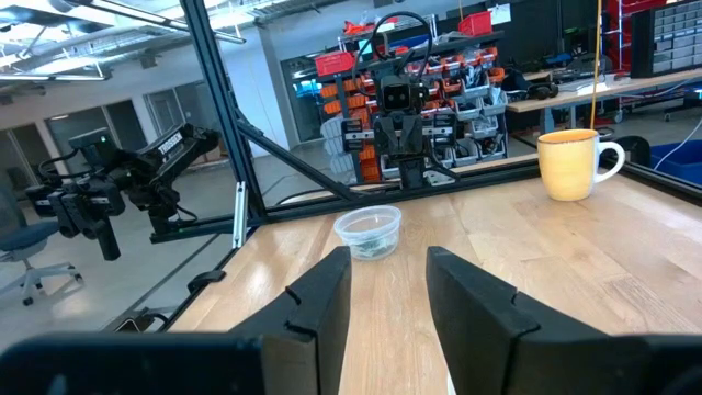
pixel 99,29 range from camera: 4.3 metres
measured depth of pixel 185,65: 5.1 metres
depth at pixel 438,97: 2.2 metres
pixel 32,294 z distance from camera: 3.1 metres
